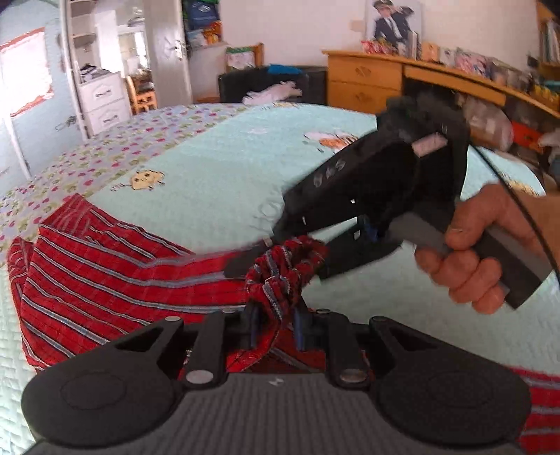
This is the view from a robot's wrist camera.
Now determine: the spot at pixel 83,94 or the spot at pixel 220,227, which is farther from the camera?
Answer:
the spot at pixel 83,94
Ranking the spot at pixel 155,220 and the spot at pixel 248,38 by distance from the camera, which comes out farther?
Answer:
the spot at pixel 248,38
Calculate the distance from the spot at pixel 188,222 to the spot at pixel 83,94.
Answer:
about 2.0 metres
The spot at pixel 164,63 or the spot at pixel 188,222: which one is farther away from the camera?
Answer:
the spot at pixel 164,63
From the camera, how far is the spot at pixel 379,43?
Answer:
about 1.2 metres
